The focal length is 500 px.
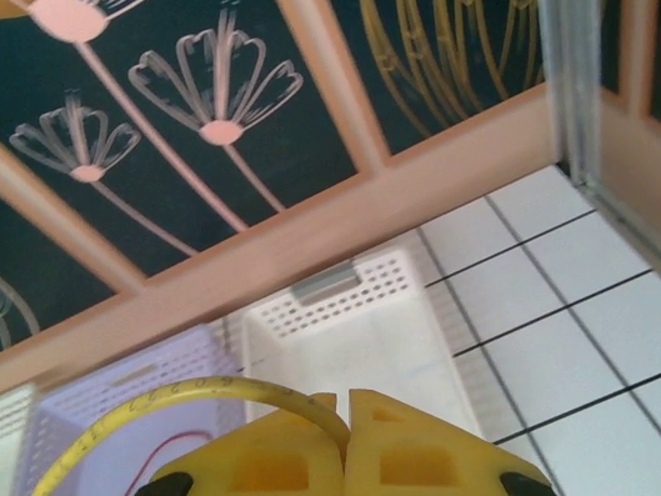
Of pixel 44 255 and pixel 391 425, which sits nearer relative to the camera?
pixel 391 425

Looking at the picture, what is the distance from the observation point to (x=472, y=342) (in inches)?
21.21

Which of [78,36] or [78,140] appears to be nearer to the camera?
[78,36]

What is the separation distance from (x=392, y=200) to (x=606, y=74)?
28.3cm

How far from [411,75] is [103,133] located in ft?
1.092

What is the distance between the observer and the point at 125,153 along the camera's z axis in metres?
0.521

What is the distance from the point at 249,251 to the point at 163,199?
135mm

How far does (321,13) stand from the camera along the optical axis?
0.473m

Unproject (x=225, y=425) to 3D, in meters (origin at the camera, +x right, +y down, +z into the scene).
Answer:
(-0.117, 0.197, 0.551)

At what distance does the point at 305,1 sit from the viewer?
46.2 centimetres

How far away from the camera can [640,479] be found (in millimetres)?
408

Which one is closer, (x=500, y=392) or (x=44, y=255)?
(x=500, y=392)

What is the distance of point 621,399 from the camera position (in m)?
0.449

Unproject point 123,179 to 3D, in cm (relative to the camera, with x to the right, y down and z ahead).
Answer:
(-22.8, -7.6, 54.1)

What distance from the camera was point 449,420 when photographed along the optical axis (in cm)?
49.3

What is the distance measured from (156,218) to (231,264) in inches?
4.75

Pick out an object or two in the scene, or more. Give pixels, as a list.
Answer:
- yellow cable (184,390)

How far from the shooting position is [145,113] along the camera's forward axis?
49.8cm
